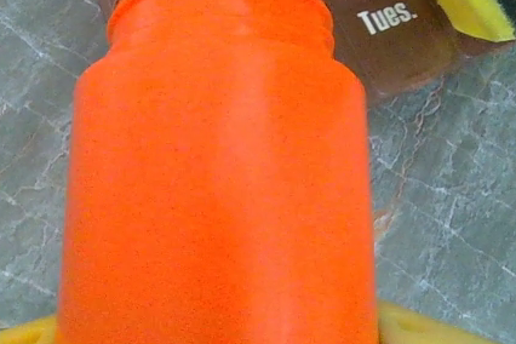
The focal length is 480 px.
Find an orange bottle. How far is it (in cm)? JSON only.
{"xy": [217, 322], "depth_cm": 5.8}
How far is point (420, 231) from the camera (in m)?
0.14
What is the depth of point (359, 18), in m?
0.13
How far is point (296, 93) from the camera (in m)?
0.07
